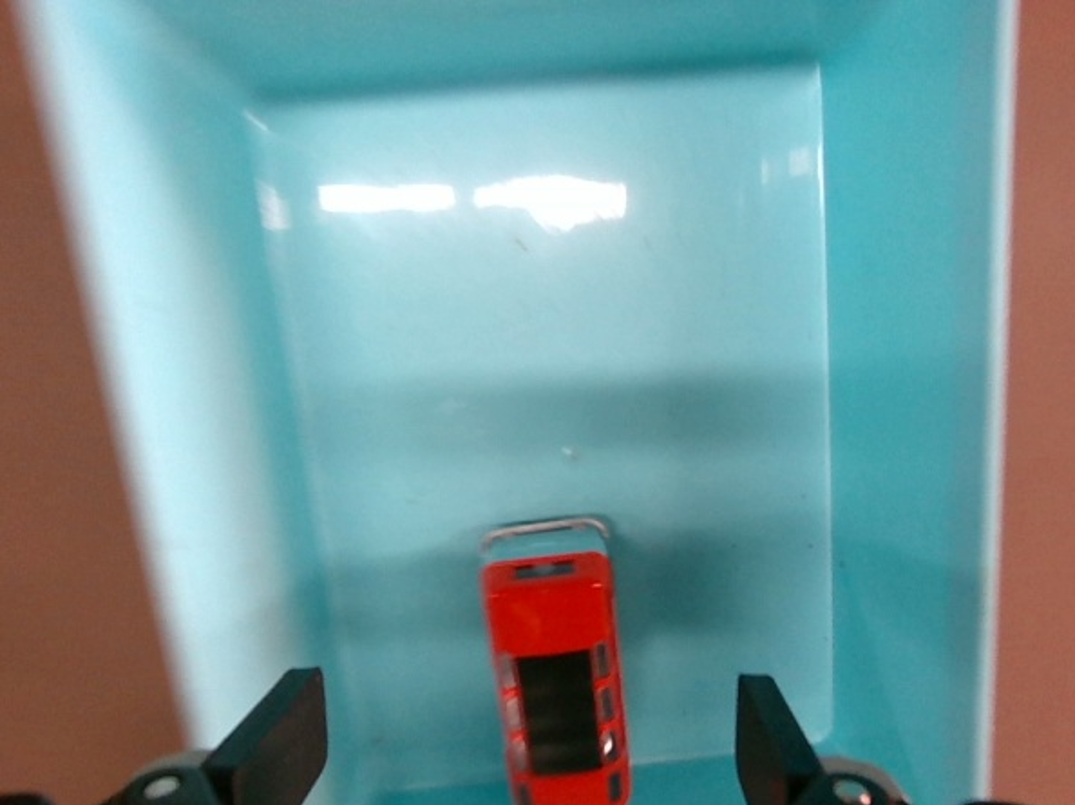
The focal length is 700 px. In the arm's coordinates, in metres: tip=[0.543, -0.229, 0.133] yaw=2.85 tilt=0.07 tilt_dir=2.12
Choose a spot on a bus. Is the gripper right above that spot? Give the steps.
Bus: pixel (560, 697)
Going straight down, the gripper lands at: (537, 552)
Offset right in the image ≈ 0.007 m
Offset up in the image ≈ -0.047 m
Image right, in the arm's axes = (cos(yaw), sin(yaw)) = (cos(2.85), sin(2.85)) = (-0.958, 0.287)
Image up, in the arm's axes = (-sin(yaw), cos(yaw)) = (-0.287, -0.958)
Move = offset right * image right + offset up * image up = 0.007 * (-0.958, 0.287) + (-0.047) * (-0.287, -0.958) = (0.007, 0.047) m
New position = tip + move = (0.543, -0.229) + (0.007, 0.047) = (0.550, -0.182) m
Distance to move = sqrt(0.007^2 + 0.047^2) = 0.048 m
Lined up (within 0.02 m)? 0.048 >= 0.02, so no
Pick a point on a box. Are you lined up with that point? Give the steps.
Box: pixel (887, 362)
Going straight down, the gripper lands at: (537, 552)
Offset right in the image ≈ 0.124 m
Offset up in the image ≈ 0.071 m
Image right, in the arm's axes = (cos(yaw), sin(yaw)) = (cos(2.85), sin(2.85)) = (-0.958, 0.287)
Image up, in the arm's axes = (-sin(yaw), cos(yaw)) = (-0.287, -0.958)
Move = offset right * image right + offset up * image up = 0.124 * (-0.958, 0.287) + 0.071 * (-0.287, -0.958) = (-0.139, -0.032) m
New position = tip + move = (0.543, -0.229) + (-0.139, -0.032) = (0.404, -0.261) m
Distance to move = sqrt((-0.139)^2 + (-0.032)^2) = 0.143 m
Lined up (within 0.02 m)? 0.143 >= 0.02, so no
